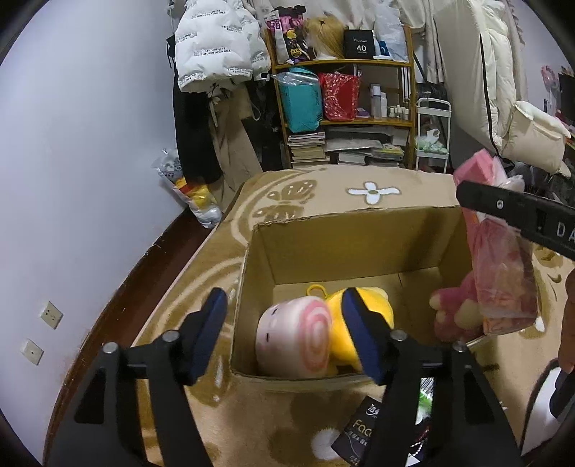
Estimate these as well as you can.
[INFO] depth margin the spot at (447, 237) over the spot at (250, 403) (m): 0.047
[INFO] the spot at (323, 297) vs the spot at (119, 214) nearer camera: spot at (323, 297)
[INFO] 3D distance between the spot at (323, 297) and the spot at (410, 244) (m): 0.124
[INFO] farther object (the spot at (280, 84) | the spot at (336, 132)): spot at (336, 132)
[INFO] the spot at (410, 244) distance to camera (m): 0.233
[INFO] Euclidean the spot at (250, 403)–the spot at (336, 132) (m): 1.184
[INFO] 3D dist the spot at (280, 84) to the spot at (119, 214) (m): 0.959
